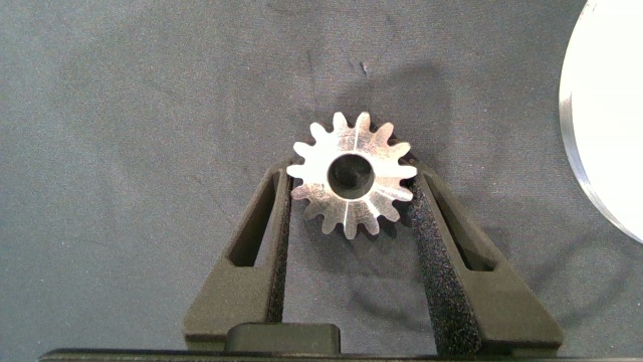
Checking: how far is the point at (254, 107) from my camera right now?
5.0 in

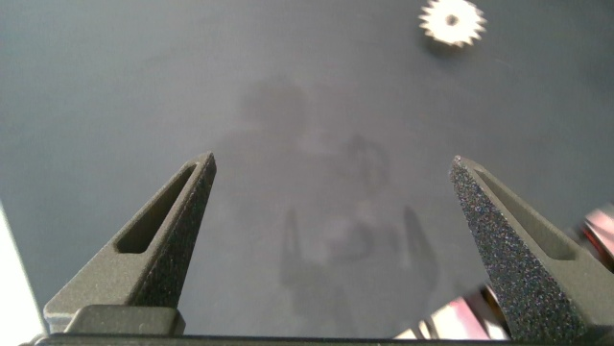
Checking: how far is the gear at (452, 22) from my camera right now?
10.3 in

